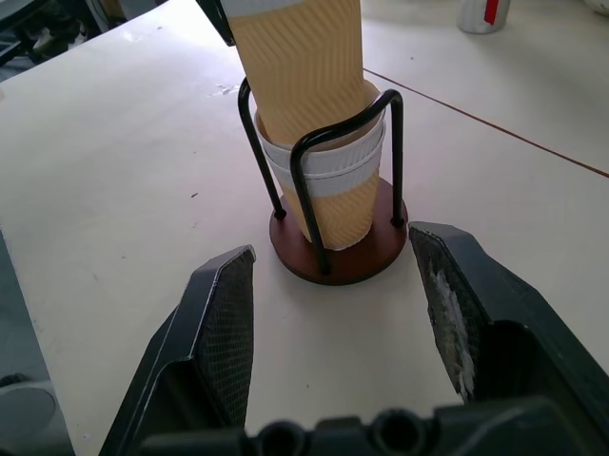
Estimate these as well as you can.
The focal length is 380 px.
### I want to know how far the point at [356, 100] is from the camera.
7.0 in

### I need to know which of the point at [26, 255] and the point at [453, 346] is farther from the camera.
The point at [26, 255]

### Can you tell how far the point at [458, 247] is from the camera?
3.0 in

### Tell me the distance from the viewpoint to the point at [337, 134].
6.7 in

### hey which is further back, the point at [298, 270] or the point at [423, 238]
The point at [298, 270]

